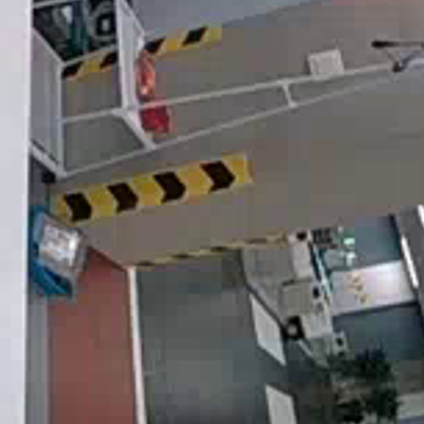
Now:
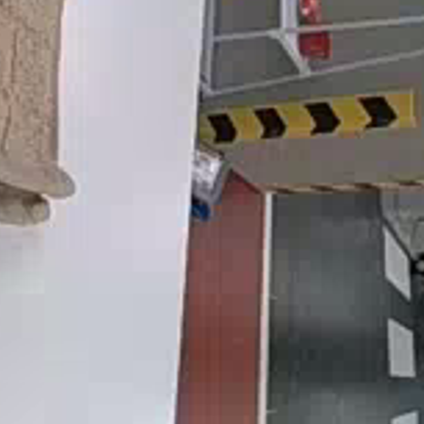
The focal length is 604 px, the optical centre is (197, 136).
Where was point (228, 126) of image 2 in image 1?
[83, 203]
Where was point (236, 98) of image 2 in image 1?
[90, 176]
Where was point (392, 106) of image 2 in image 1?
[229, 169]
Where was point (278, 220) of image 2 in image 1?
[144, 297]
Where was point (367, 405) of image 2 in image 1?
out of view
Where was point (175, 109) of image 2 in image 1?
[9, 135]
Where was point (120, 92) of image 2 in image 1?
out of view
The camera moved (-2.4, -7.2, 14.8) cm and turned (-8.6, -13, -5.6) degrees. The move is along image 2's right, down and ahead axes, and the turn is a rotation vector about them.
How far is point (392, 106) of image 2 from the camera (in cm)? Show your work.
Match in image 1: (229, 169)
Lens distortion: small
Corrected for the turn = (229, 169) rotated by (8.6, 13, 5.6) degrees = (372, 87)
Parallax in x = 372 - 392 = -20 px
Pixels from centre = 372 - 197 = 175 px
Depth = (focal length * move right - pixels from centre * move ahead) / parallax = (604 * (-2.4) - 175 * 14.8) / (-20) = (-1449.6 - 2590) / (-20) = -4039.6 / (-20) = 202.0 cm
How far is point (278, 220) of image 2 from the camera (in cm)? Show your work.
Match in image 1: (144, 297)
Lens distortion: small
Corrected for the turn = (144, 297) rotated by (8.6, 13, 5.6) degrees = (271, 204)
Parallax in y = 204 - 220 = -16 px
Pixels from centre = 204 - 136 = 68 px
Depth = (focal length * move down - pixels from centre * move ahead) / parallax = (604 * (-7.2) - 68 * 14.8) / (-16) = (-4348.8 - 1006.4) / (-16) = -5355.2 / (-16) = 334.7 cm
